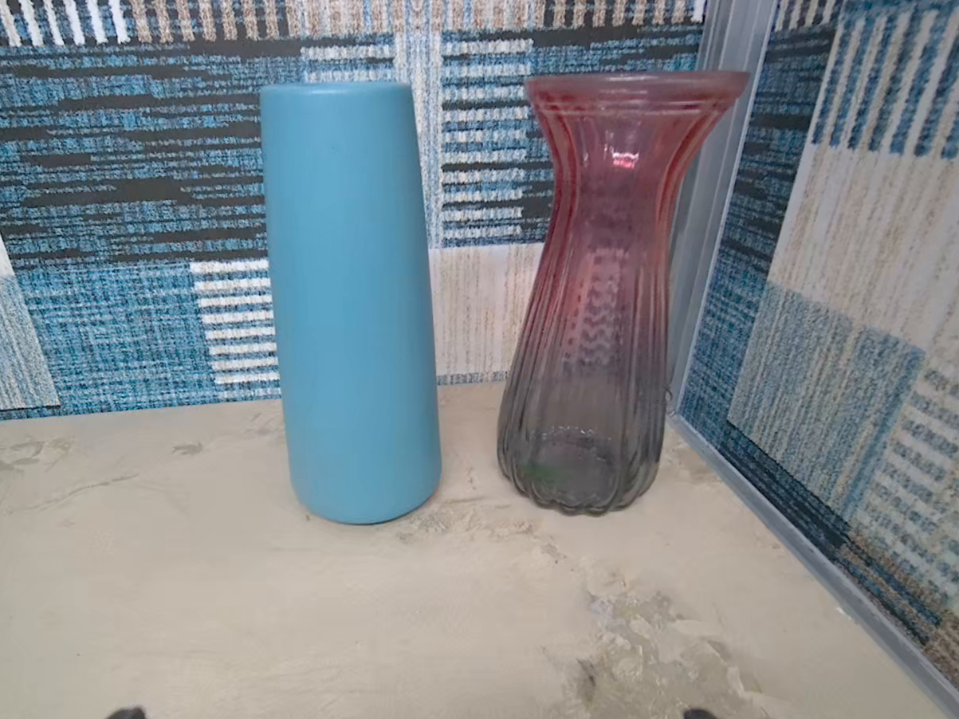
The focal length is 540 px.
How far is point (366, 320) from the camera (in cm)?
26.7
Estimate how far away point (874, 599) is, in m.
0.33
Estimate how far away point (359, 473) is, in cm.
30.8
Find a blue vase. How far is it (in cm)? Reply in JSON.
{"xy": [337, 133], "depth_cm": 22.9}
